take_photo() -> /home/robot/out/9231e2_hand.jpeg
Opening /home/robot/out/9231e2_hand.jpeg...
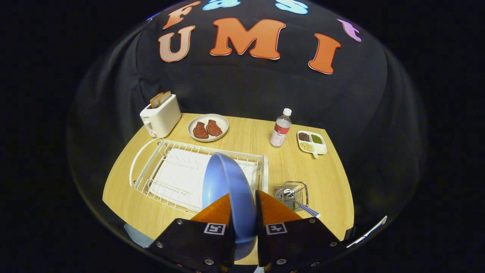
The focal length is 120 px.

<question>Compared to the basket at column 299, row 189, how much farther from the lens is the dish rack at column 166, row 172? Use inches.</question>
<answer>2.1</answer>
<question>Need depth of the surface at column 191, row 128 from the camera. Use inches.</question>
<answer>20.6</answer>
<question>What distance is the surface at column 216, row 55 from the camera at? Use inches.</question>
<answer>17.3</answer>
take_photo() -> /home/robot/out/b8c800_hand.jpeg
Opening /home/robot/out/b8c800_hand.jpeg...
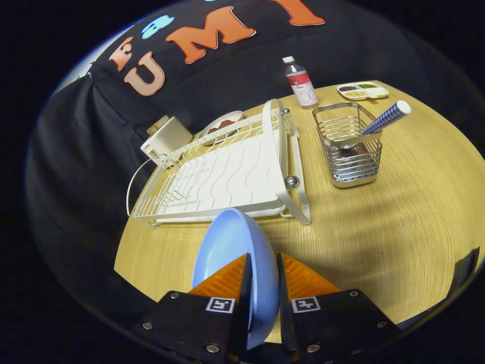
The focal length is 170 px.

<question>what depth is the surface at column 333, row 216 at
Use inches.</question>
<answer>7.5</answer>
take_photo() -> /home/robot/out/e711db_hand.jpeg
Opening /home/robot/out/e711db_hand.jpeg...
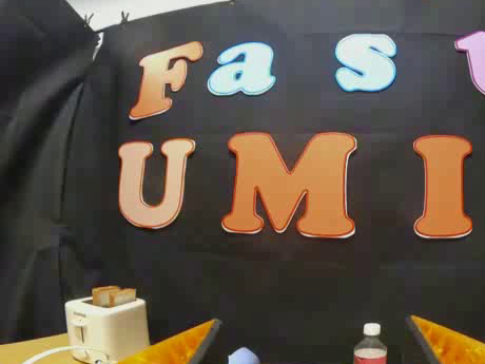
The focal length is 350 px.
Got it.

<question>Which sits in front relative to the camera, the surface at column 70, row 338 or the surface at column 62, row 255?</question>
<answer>surface at column 70, row 338</answer>
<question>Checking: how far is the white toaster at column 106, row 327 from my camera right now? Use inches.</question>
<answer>22.8</answer>
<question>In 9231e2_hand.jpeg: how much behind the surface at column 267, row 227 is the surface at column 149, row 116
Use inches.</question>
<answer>12.2</answer>
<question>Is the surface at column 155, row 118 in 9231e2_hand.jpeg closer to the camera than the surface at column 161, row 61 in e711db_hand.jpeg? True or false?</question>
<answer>true</answer>
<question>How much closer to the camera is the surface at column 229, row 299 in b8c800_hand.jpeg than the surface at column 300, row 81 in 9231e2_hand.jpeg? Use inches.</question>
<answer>17.1</answer>
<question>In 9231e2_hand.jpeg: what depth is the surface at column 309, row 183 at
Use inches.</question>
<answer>15.2</answer>
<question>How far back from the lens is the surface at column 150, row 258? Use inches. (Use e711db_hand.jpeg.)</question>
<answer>35.9</answer>
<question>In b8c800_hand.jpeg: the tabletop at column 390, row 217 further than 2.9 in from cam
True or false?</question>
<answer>true</answer>
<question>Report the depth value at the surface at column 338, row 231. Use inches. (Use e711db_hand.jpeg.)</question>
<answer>30.4</answer>
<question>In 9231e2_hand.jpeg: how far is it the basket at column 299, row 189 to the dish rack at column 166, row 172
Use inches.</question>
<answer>17.4</answer>
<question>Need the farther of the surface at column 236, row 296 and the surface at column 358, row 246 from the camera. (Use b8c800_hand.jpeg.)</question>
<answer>surface at column 358, row 246</answer>
